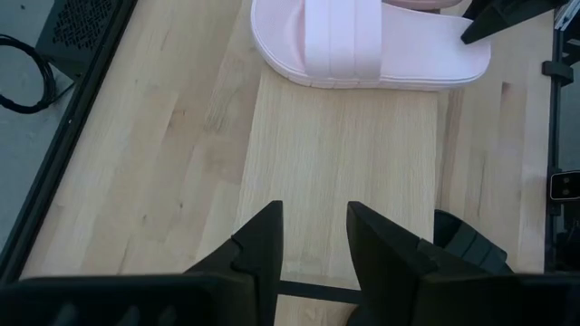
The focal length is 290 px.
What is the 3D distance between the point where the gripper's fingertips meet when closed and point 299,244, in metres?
0.172

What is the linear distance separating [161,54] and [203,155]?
17.7 centimetres

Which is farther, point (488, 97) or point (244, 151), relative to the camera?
point (488, 97)

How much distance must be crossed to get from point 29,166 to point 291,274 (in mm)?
1407

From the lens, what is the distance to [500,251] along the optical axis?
38.8cm

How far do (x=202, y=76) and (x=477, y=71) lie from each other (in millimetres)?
368

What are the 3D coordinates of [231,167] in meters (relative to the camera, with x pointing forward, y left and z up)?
(0.432, 0.089, -0.002)

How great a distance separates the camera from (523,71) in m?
0.526

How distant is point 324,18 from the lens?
0.256 meters

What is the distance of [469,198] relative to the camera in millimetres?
463

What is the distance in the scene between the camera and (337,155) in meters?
0.294

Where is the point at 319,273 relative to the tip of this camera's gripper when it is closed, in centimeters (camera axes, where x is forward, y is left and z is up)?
(16.0, -1.5, -8.0)

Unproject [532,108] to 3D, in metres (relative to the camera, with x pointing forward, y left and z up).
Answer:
(0.513, -0.425, 0.102)

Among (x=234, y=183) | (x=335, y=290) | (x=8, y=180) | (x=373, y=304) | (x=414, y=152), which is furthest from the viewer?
(x=8, y=180)

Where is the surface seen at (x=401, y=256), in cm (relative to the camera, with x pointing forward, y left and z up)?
(6.7, -2.5, -2.1)

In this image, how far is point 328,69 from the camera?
0.883ft

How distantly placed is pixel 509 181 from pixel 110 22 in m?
0.685

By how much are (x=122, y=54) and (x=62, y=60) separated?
436 millimetres

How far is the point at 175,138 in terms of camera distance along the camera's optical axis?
0.431m

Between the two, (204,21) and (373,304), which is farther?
(204,21)

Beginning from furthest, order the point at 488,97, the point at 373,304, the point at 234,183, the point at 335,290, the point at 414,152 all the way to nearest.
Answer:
the point at 488,97, the point at 234,183, the point at 414,152, the point at 335,290, the point at 373,304

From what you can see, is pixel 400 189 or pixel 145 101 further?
pixel 145 101

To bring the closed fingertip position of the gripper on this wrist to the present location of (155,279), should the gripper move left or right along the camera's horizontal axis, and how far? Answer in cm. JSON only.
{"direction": "left", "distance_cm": 2.7}

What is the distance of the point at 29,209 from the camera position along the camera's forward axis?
1.231 ft

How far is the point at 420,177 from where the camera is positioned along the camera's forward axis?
299mm

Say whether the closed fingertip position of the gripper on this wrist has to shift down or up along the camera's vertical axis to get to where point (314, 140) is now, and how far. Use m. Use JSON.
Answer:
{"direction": "up", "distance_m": 0.044}

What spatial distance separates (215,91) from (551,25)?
0.640 metres
